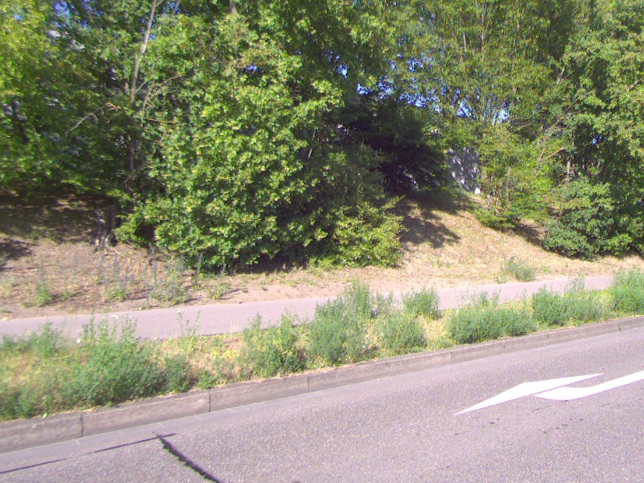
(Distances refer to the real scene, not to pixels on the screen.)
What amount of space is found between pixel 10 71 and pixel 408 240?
30.6 ft

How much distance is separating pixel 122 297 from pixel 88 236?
2.35 m

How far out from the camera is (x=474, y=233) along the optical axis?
1683 centimetres

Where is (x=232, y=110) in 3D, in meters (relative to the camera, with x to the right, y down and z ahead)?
(-1.54, -2.21, 10.34)

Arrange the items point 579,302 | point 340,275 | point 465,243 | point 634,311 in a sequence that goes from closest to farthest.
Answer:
point 579,302 → point 634,311 → point 340,275 → point 465,243

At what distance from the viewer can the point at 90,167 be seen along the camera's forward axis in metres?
10.8

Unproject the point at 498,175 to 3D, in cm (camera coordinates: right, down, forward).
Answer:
(561, -203, 1781)

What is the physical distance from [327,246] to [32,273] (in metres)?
5.62

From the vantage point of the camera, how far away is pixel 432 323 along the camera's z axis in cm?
811

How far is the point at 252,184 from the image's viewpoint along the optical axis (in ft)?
35.1

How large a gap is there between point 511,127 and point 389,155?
7.90 metres

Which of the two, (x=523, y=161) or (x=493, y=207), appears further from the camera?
(x=523, y=161)

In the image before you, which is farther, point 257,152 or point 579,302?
point 257,152

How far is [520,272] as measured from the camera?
14.2m

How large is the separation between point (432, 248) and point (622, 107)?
7174 mm

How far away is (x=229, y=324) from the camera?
300 inches

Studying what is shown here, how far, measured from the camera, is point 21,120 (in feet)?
35.4

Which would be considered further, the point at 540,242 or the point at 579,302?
the point at 540,242

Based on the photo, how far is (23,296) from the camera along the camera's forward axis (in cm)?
876

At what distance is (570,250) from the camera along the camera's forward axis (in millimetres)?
17495

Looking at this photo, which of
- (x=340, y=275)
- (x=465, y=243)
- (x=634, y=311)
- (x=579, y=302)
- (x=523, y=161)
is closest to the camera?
(x=579, y=302)

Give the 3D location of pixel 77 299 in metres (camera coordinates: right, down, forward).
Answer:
(-3.48, 0.80, 8.87)

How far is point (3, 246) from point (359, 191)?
658 cm
